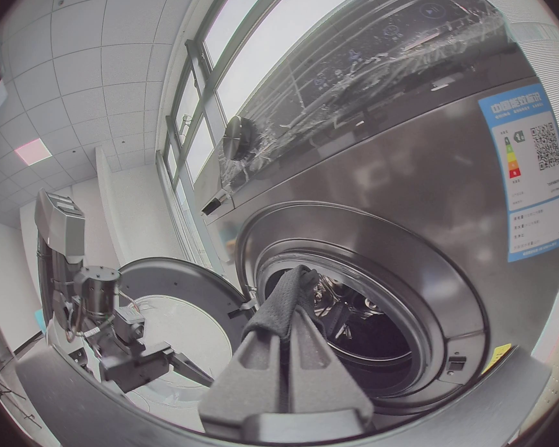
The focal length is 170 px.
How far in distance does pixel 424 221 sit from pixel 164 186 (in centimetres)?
409.7

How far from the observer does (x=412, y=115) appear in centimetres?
7.8

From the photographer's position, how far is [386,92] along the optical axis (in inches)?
3.18

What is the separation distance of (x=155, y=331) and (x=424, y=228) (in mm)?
515

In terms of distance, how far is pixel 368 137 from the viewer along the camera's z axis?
0.346 feet

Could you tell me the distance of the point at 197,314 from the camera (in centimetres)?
33.2

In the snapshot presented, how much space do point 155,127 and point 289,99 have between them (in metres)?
3.505

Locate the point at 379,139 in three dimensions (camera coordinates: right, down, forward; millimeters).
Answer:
(72, -60, 101)

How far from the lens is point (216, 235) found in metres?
0.391

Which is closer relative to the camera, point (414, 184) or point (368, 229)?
point (414, 184)

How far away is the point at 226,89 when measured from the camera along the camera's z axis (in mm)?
1186

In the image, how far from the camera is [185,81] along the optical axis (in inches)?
61.77

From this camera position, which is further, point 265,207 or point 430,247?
point 265,207

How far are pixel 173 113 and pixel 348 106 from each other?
3235mm

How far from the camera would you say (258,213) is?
9.34 inches

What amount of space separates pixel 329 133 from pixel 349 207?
65mm

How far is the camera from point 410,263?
0.119m

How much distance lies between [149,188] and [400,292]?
14.025 ft

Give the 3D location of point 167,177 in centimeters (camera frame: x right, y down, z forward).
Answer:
(-248.7, -100.3, 322.4)

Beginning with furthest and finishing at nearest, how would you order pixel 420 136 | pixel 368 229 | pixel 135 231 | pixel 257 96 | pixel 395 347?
pixel 135 231, pixel 395 347, pixel 257 96, pixel 368 229, pixel 420 136

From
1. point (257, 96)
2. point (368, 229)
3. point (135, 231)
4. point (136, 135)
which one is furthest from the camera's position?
point (135, 231)

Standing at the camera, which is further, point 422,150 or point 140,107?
point 140,107

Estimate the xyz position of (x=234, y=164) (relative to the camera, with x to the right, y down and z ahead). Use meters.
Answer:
(-0.065, -0.085, 0.228)
